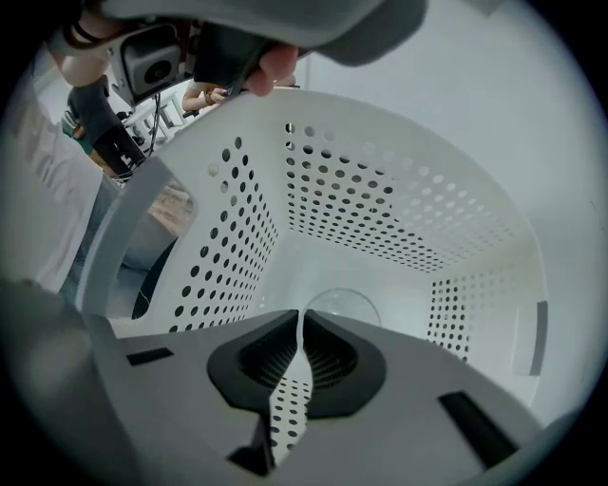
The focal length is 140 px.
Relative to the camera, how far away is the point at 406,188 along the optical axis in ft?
0.357

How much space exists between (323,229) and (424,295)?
23.2 centimetres

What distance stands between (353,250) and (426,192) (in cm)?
14.7

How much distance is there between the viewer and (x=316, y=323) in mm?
89

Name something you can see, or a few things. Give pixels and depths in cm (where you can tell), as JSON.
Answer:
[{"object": "white perforated basket", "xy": [380, 191], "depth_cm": 12.3}, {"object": "clear cup", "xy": [334, 307]}]

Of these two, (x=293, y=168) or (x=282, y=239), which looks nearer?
(x=293, y=168)

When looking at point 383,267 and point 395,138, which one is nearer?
point 395,138

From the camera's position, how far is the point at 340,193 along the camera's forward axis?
5.68 inches

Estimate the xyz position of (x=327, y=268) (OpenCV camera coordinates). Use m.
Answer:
(0.036, 0.044, 0.236)

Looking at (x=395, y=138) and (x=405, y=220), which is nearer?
(x=395, y=138)

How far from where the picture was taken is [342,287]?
228 millimetres

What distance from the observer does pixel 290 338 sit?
9.3cm

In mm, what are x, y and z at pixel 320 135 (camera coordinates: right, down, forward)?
(12, -84, 98)

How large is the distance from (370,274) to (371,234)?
0.274ft

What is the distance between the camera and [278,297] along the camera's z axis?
0.225 metres

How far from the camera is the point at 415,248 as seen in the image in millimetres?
171

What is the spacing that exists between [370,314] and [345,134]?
0.828ft

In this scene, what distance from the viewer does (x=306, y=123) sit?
93mm
